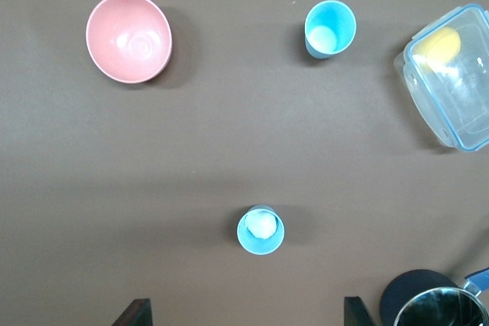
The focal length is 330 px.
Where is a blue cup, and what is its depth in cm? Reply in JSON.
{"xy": [331, 24], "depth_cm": 54.1}
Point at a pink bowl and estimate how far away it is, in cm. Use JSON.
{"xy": [128, 31], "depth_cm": 54.4}
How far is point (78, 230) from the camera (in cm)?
61.1
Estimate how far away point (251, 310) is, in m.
0.637
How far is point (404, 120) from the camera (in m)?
0.579
